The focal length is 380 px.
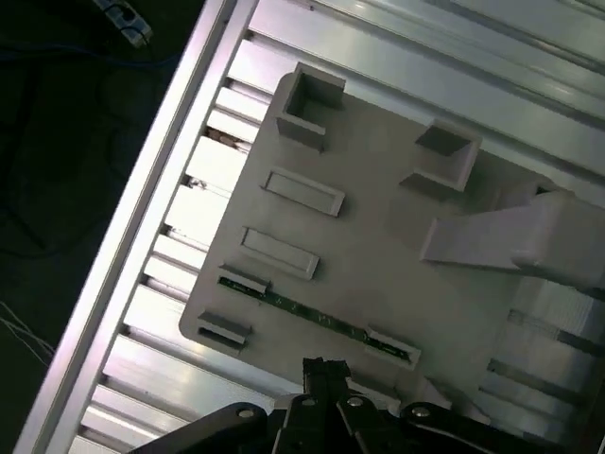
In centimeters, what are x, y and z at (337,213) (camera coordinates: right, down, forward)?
(2.5, -1.3, 25.8)

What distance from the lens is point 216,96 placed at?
0.918 feet

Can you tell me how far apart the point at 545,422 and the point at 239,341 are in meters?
0.233

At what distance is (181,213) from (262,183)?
67 mm

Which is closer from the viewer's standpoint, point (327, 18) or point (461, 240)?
point (461, 240)

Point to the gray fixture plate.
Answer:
[378, 218]

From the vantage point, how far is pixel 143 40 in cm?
109.4

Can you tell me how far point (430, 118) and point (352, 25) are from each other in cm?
9.3

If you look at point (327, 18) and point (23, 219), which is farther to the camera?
point (23, 219)

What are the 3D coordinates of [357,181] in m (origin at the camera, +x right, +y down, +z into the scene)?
(0.041, -0.037, 0.270)

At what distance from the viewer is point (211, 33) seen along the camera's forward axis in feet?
0.921

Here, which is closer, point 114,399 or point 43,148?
point 114,399

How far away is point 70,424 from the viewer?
272mm

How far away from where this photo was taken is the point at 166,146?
0.922 ft

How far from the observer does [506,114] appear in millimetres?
279

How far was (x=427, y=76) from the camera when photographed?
0.280 m

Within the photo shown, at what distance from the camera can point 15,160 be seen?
1095 millimetres

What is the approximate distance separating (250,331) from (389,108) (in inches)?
7.58
